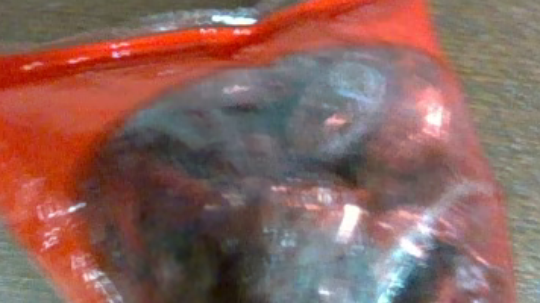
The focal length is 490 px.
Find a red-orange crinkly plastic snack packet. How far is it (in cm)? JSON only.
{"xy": [223, 158], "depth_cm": 9.7}
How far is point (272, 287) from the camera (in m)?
0.089
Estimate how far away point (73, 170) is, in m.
0.109
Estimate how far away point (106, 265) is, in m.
0.103
